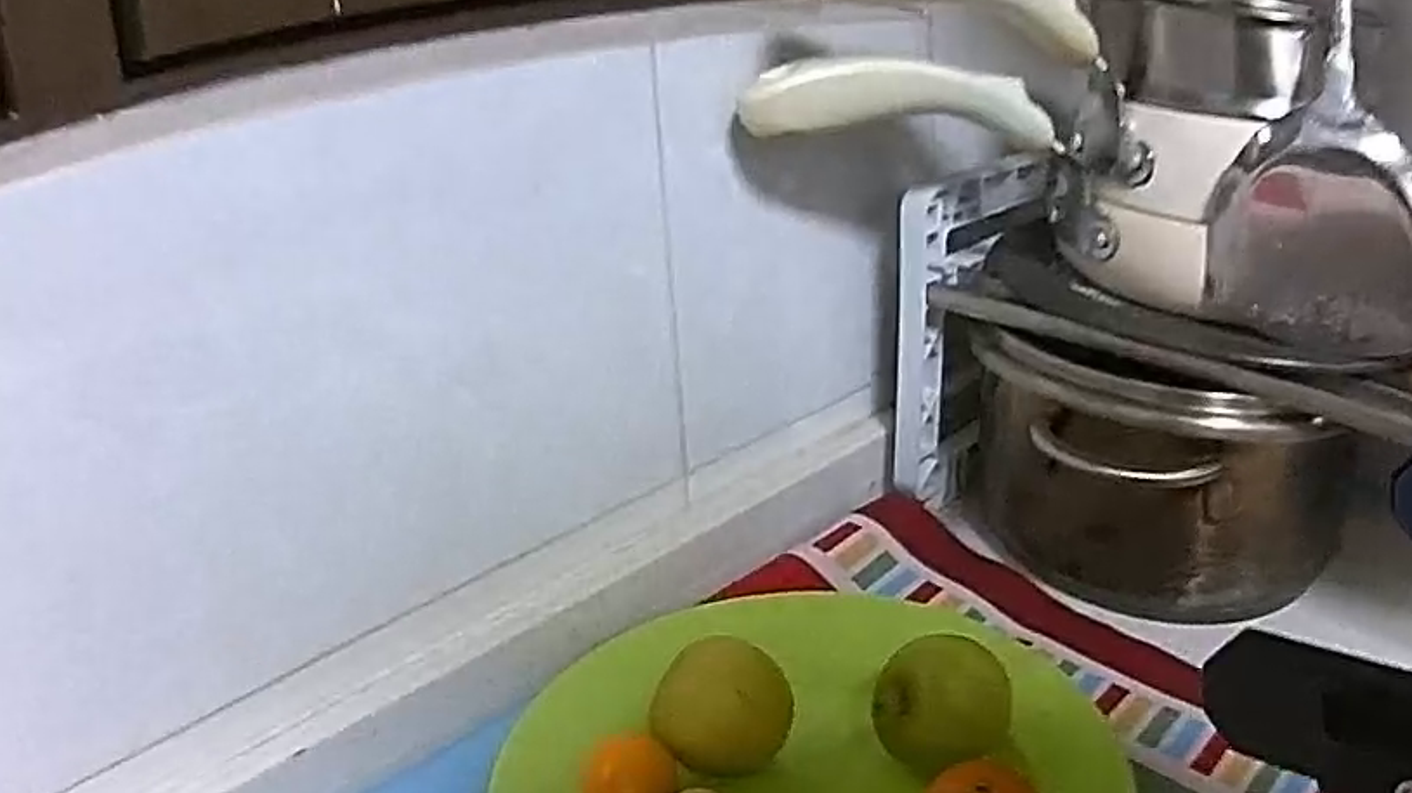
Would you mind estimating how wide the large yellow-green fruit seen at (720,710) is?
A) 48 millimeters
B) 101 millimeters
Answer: A
